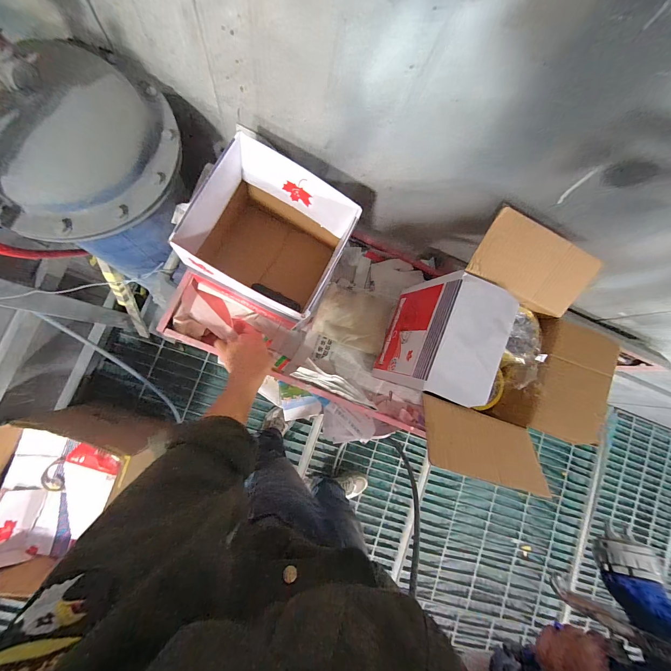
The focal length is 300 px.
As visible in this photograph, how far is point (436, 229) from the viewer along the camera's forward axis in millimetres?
639

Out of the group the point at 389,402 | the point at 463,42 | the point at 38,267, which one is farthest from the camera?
the point at 38,267

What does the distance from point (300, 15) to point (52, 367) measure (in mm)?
1214

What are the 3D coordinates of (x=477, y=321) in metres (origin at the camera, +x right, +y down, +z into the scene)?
(0.222, -0.022, 0.474)

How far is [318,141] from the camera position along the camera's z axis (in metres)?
0.491

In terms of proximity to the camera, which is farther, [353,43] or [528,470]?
[528,470]

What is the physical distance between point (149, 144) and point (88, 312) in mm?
739

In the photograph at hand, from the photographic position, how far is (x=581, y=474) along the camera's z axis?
149.7 cm

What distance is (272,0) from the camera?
31.7cm

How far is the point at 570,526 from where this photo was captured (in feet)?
4.854

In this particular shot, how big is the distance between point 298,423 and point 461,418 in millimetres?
998

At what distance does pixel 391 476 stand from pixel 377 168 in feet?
4.170

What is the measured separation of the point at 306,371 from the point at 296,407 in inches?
11.20

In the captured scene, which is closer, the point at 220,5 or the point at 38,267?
the point at 220,5

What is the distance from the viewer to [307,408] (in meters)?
0.849

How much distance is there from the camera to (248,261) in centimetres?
63.0

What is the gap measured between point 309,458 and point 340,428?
524 mm

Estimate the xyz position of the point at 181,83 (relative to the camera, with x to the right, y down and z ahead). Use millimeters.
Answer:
(-235, -385, 461)

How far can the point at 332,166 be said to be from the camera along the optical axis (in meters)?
0.534

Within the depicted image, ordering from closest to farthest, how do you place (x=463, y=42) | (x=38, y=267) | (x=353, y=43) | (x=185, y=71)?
(x=463, y=42), (x=353, y=43), (x=185, y=71), (x=38, y=267)

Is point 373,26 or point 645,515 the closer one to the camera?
point 373,26

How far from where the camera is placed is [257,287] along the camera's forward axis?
0.632 meters

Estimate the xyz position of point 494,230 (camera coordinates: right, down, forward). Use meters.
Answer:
(0.238, -0.158, 0.453)
